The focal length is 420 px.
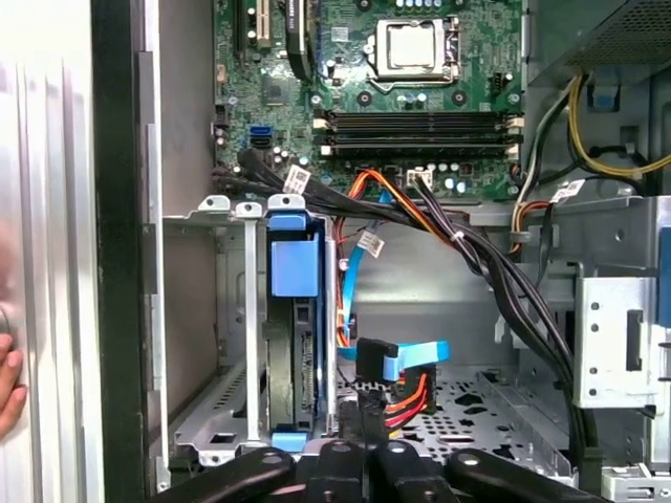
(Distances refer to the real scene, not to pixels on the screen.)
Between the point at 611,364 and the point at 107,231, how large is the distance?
0.773 feet

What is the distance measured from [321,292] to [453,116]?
20.0 centimetres

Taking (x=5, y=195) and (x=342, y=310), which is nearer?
(x=342, y=310)

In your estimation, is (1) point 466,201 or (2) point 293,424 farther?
(1) point 466,201

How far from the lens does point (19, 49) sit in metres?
0.352

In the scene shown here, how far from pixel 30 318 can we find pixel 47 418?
92 mm

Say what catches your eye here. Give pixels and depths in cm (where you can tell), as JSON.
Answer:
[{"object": "disk", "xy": [287, 351], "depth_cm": 20.3}, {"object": "black cable connector", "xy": [372, 363]}]

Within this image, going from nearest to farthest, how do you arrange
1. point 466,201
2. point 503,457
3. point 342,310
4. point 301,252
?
point 301,252
point 503,457
point 342,310
point 466,201

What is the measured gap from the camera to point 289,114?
33.2cm

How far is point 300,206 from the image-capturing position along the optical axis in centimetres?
19.3

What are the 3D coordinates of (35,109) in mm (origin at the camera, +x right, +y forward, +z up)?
(-260, 355, 127)

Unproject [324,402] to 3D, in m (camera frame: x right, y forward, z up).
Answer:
(-0.006, 0.211, -0.075)

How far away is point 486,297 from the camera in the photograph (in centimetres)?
35.4

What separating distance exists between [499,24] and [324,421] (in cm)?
32.3

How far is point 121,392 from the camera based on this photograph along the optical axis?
0.601 ft

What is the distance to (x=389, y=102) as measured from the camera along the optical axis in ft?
1.084

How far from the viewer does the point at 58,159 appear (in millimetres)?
356

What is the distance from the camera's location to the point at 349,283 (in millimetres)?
294
